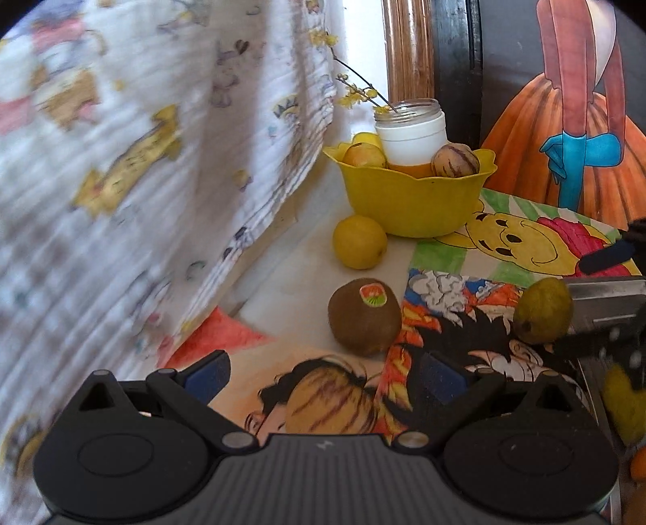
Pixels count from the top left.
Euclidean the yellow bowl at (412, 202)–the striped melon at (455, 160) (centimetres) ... 6.4
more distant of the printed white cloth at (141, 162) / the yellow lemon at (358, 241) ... yellow lemon
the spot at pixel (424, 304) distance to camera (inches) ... 10.5
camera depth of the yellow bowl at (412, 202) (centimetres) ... 29.4
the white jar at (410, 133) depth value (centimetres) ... 27.7
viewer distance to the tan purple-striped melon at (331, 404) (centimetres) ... 14.9
